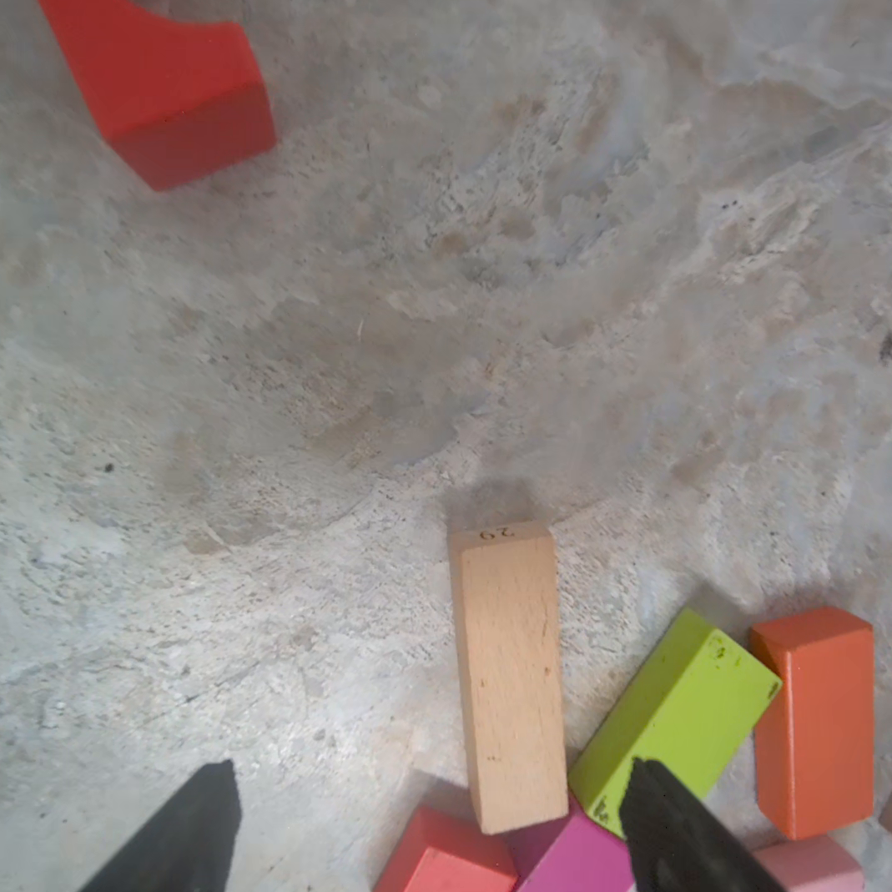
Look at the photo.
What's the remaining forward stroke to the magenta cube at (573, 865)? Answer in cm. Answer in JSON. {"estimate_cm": 3.1}
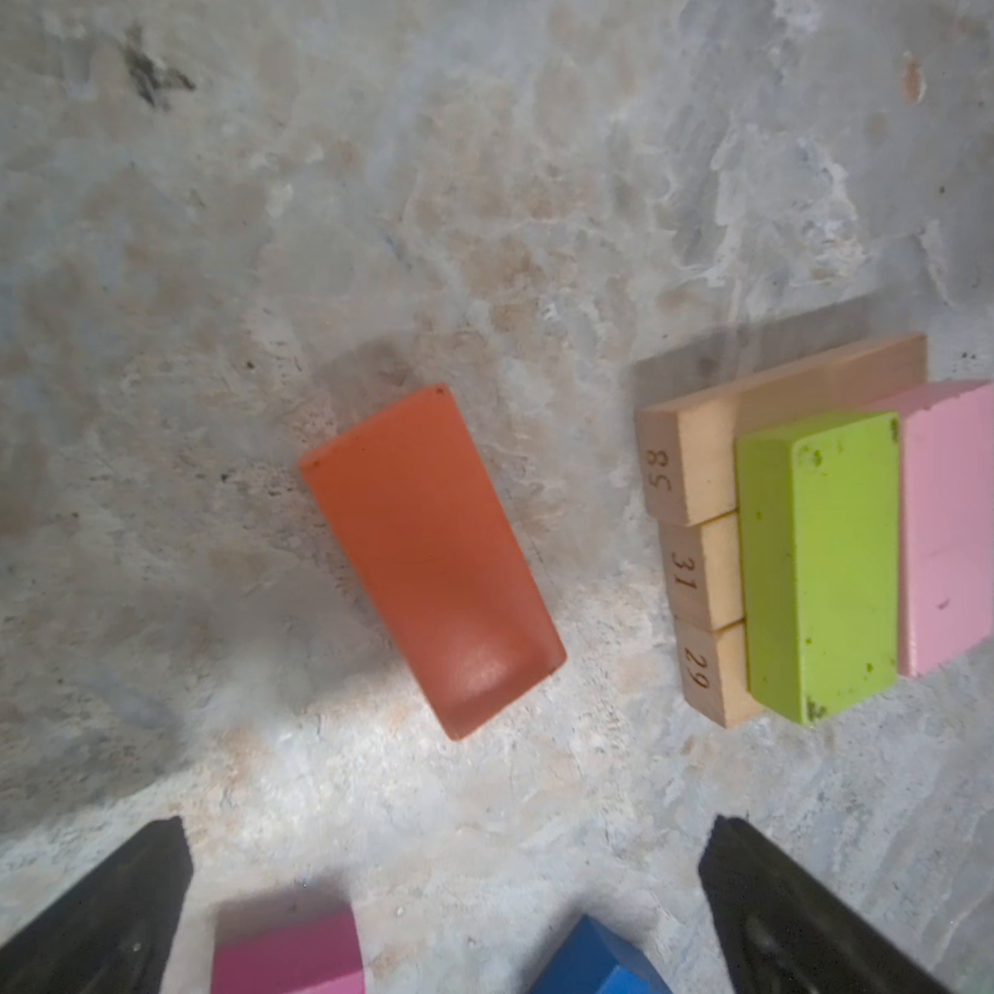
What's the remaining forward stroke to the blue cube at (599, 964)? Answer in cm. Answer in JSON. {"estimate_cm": 1.7}
